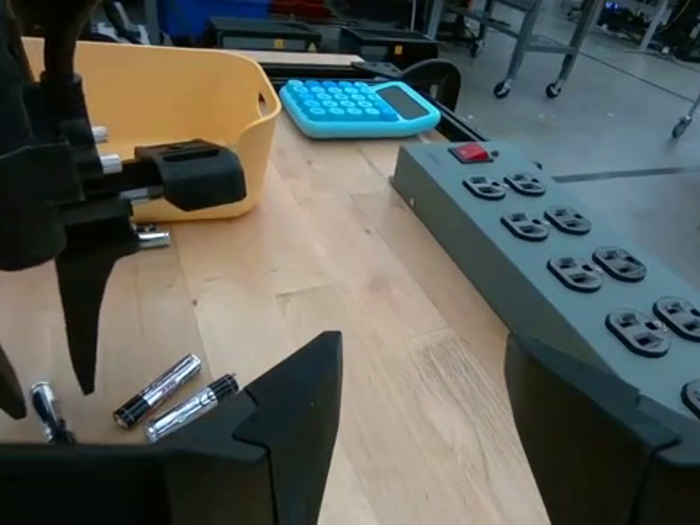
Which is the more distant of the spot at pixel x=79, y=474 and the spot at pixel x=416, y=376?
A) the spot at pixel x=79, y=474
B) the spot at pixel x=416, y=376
B)
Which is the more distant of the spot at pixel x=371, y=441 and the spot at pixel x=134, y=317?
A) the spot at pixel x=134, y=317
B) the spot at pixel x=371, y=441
A)
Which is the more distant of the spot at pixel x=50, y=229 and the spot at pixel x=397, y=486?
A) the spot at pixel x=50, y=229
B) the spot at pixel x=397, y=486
B)
